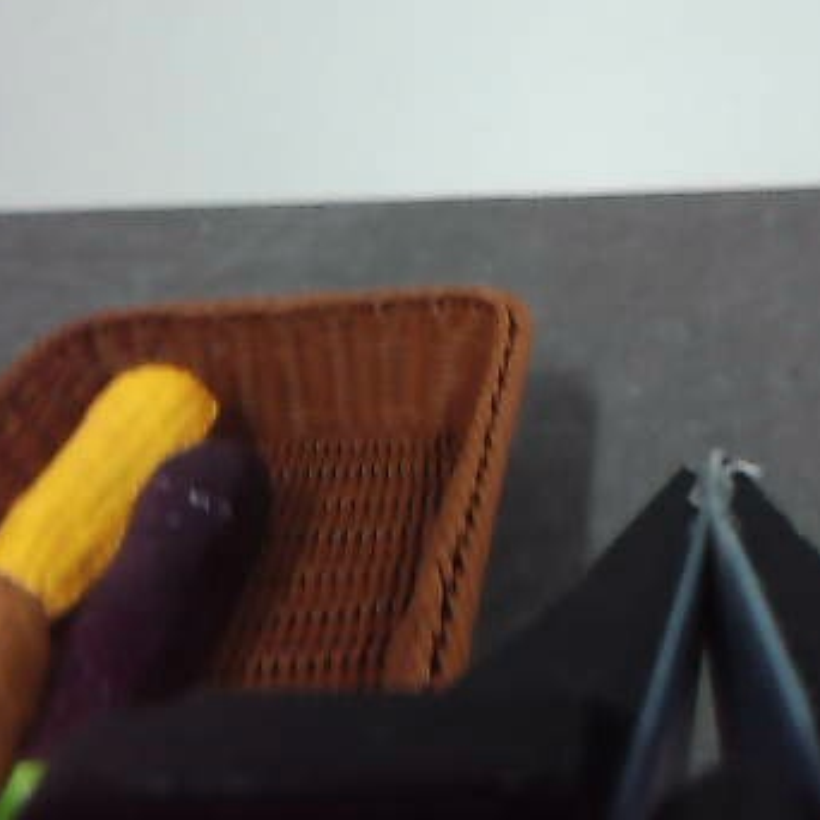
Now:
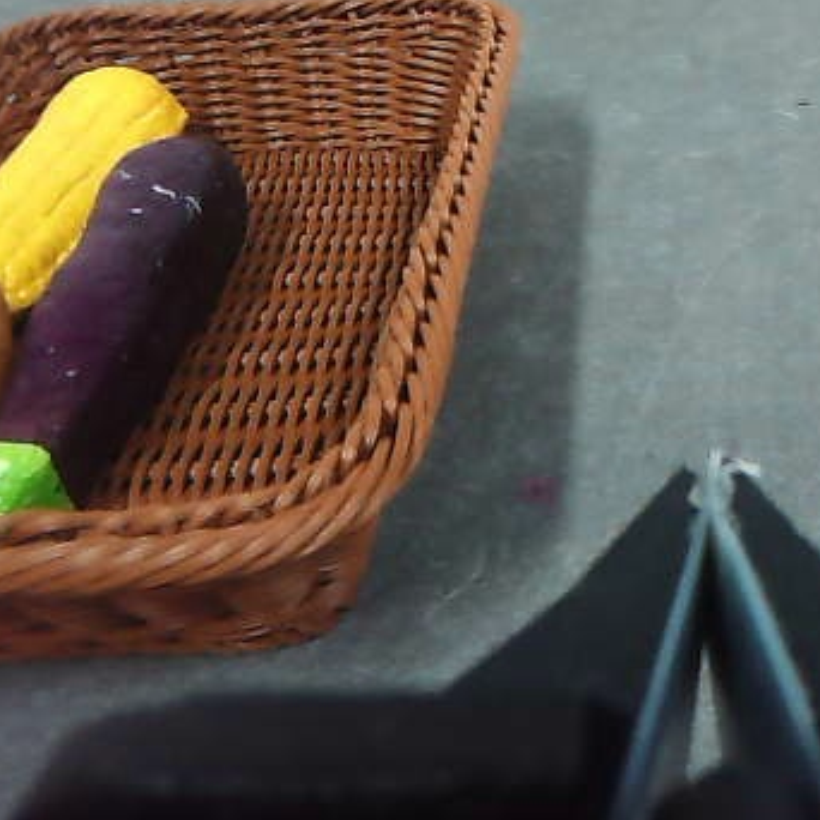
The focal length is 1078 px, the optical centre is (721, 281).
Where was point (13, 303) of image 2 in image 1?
[51, 613]
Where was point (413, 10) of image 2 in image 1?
[434, 305]
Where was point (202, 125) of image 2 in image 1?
[232, 416]
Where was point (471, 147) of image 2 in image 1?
[486, 450]
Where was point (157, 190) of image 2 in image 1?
[192, 500]
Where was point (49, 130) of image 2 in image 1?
[91, 434]
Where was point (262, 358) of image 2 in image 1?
[281, 659]
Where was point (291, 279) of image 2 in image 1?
[311, 573]
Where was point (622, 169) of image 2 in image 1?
[624, 445]
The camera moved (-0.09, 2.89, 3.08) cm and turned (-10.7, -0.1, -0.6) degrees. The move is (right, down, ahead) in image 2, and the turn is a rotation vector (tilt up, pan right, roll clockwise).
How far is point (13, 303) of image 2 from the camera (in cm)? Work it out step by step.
Same point in image 1: (51, 613)
Lens distortion: small
Without the rotation = (51, 613) rotated by (10.7, 0.1, 0.6) degrees = (77, 395)
Shift in y = 395 − 303 = 92 px
Pixels from centre = 395 − 281 = 114 px
Depth = (focal length × move down − pixels from centre × move ahead) / shift = (1078 × 2.89 − 114 × 3.08) / 92 = (3115.42 − 351.12) / 92 = 2764.3 / 92 = 30.0 cm
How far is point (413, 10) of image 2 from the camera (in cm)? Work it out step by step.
Same point in image 1: (434, 305)
Lens distortion: small
Without the rotation = (434, 305) rotated by (10.7, 0.1, 0.6) degrees = (433, 99)
Shift in y = 99 − 10 = 89 px
Pixels from centre = 99 − 281 = -182 px
Depth = (focal length × move down − pixels from centre × move ahead) / shift = (1078 × 2.89 − (-182) × 3.08) / 89 = (3115.42 − (-560.56)) / 89 = 3675.98 / 89 = 41.3 cm
